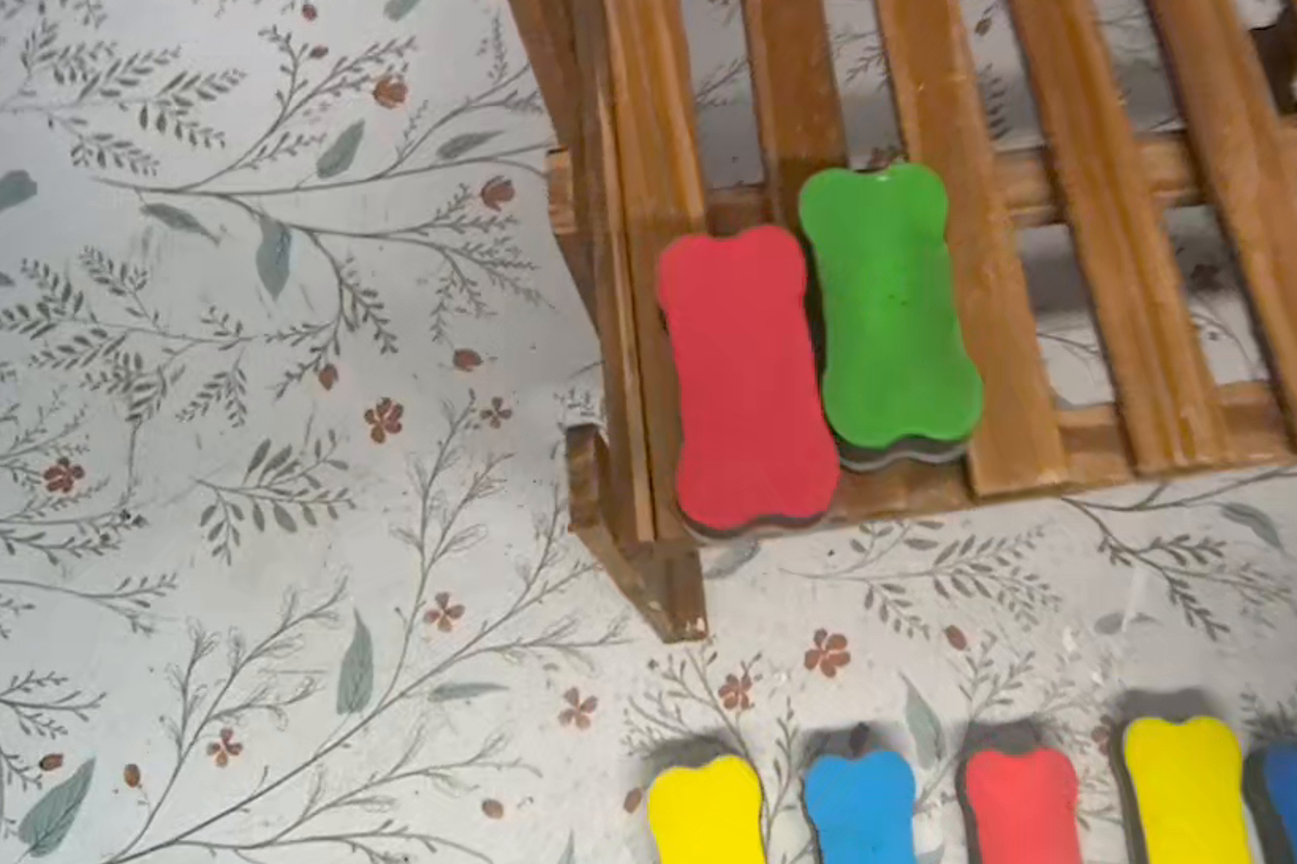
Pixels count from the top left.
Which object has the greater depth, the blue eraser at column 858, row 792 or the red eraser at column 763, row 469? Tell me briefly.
The blue eraser is farther.

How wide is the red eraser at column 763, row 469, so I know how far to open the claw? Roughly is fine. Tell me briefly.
My estimate is 3cm.

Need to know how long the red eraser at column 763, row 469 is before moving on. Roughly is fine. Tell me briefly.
Best guess, 7cm.

